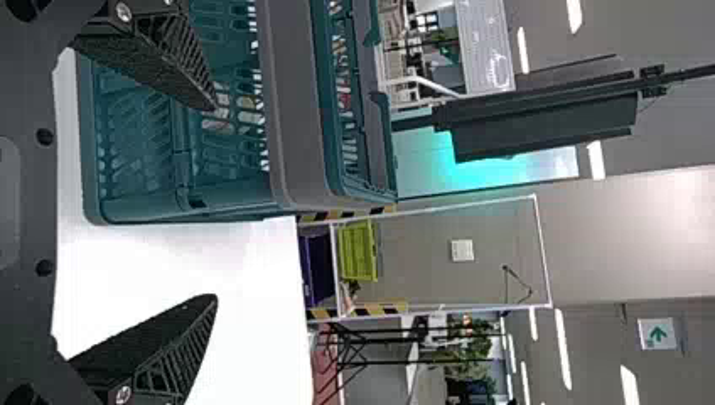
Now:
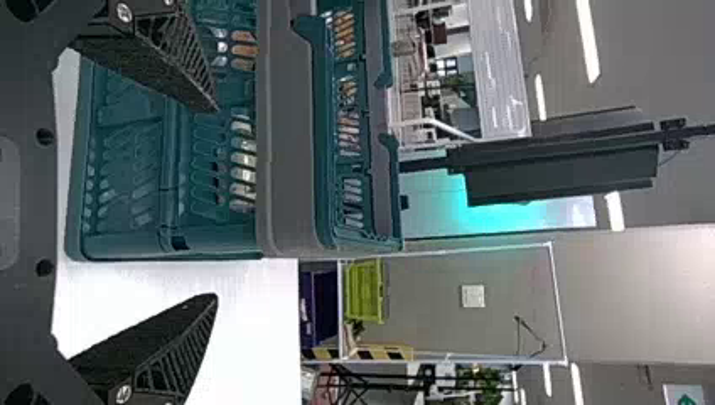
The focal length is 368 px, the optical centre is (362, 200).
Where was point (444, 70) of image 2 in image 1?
[425, 26]
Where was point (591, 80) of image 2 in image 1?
[573, 29]
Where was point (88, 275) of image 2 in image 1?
[108, 241]
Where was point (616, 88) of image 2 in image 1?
[597, 38]
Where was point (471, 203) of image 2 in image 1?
[458, 159]
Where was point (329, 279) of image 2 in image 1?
[323, 242]
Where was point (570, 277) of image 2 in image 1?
[554, 226]
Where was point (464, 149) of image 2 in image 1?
[450, 106]
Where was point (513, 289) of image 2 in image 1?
[500, 241]
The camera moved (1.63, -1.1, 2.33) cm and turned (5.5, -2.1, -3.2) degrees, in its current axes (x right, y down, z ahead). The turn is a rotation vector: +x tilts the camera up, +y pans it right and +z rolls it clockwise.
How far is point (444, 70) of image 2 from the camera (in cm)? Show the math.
Same point in image 1: (425, 26)
Lens distortion: small
Without the rotation = (425, 26) rotated by (-5.5, 2.1, 3.2) degrees = (445, 70)
Disparity in x = 445 - 444 = 1 px, too small to triangulate
Estimated depth ≈ 792.0 cm
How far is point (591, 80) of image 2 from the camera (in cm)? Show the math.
Same point in image 1: (573, 29)
Lens distortion: small
Without the rotation = (573, 29) rotated by (-5.5, 2.1, 3.2) degrees = (591, 79)
Disparity in y = 79 - 80 = -1 px, too small to triangulate
Estimated depth ≈ 403.0 cm
